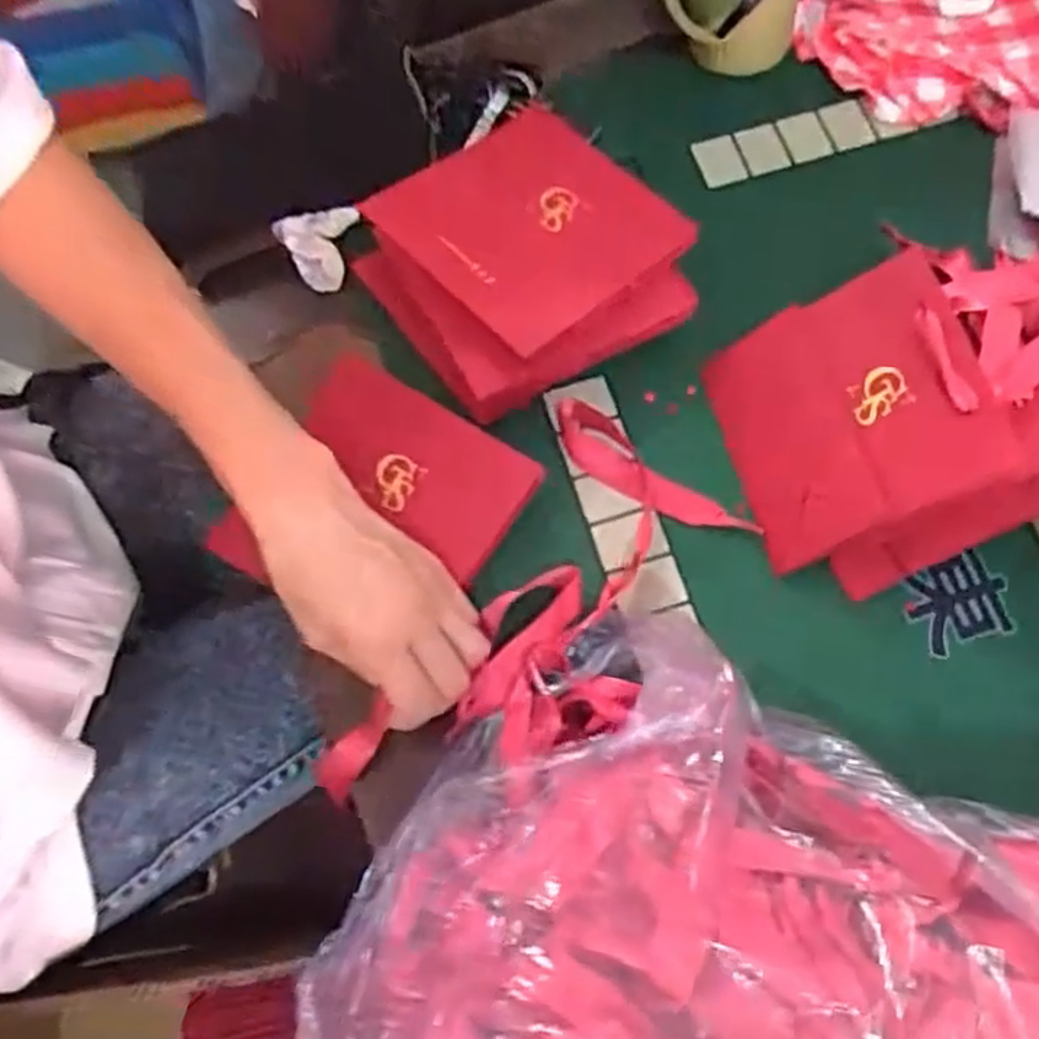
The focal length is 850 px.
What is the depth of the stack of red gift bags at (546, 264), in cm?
51.0
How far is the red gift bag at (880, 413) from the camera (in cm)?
47.5
